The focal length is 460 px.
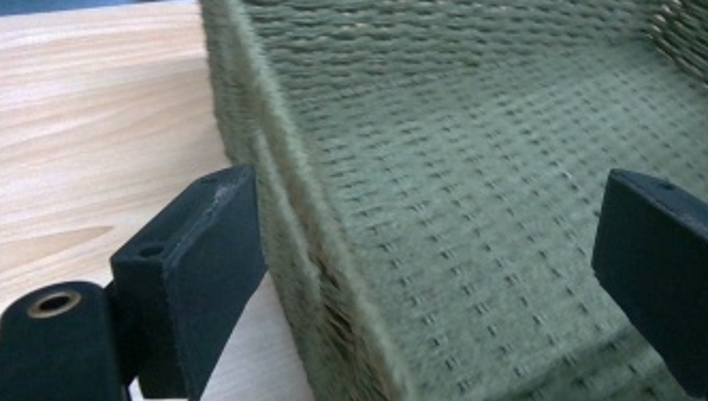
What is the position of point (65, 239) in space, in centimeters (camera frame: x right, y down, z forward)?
(-13.6, 1.8, 22.9)

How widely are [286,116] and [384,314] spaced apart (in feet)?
0.40

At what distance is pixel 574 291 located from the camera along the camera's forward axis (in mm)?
235

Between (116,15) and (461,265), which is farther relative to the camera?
(116,15)

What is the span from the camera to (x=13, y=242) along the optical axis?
0.742 ft

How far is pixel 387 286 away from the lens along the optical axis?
22.6 centimetres

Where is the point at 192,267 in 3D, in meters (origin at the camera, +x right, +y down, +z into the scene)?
(-0.025, 0.010, 0.074)

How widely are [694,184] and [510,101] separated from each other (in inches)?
5.25

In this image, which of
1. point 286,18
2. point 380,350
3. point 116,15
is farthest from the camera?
point 116,15

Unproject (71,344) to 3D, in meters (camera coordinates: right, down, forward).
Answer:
(-0.034, 0.017, 0.059)

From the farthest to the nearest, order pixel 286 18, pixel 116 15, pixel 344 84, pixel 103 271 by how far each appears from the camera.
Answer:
pixel 116 15 > pixel 344 84 > pixel 286 18 > pixel 103 271

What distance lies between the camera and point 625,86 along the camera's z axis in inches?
13.78

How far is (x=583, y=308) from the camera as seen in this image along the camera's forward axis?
229 mm

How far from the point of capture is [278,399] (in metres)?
0.20

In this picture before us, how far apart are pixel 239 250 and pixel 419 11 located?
235 mm

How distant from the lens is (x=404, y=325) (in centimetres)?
21.6

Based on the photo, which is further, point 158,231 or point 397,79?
point 397,79

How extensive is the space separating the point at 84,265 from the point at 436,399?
170 millimetres

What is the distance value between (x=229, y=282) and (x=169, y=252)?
1.9 cm

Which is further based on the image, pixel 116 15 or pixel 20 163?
pixel 116 15

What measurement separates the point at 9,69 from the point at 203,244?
11.80 inches

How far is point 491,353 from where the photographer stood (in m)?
0.21

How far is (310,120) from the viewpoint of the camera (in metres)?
0.29
